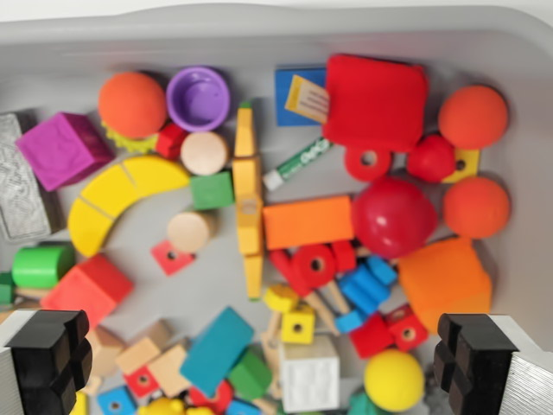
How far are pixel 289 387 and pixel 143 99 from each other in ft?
1.02

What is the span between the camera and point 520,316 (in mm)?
429

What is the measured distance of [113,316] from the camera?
0.49 metres

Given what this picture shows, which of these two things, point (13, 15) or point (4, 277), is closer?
point (13, 15)

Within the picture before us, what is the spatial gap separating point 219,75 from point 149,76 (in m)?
0.08

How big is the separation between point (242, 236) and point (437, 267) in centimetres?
20.1

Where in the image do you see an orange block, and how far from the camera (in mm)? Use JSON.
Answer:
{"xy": [308, 221], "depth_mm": 450}

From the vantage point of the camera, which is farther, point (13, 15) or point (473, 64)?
point (473, 64)

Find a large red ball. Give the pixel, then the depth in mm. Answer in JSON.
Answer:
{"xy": [393, 215], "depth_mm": 402}

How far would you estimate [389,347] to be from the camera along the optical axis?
0.47 meters

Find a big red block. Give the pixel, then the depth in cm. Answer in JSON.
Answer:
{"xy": [376, 99], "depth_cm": 39.0}

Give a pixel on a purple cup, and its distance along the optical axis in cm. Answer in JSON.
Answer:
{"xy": [199, 98], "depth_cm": 43.9}

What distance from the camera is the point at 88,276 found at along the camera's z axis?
0.43m

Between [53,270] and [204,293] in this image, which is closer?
[53,270]

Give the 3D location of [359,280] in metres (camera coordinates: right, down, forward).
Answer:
(0.077, 0.073, 0.446)

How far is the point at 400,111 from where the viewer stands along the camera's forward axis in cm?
39.7

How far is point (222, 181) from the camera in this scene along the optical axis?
434 mm

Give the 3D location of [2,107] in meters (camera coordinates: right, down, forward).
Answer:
(-0.288, -0.104, 0.450)

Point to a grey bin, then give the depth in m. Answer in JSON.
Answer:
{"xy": [259, 39], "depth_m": 0.339}

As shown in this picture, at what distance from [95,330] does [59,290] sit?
0.242ft

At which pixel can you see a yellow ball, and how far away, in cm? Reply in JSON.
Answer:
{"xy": [393, 379], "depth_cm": 44.7}

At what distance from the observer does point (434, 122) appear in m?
0.45

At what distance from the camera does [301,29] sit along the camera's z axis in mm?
324
